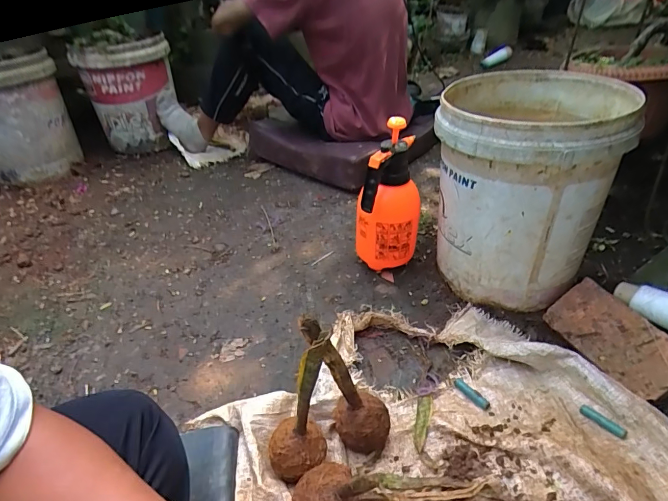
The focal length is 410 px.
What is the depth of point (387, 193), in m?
0.77
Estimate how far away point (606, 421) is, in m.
0.57
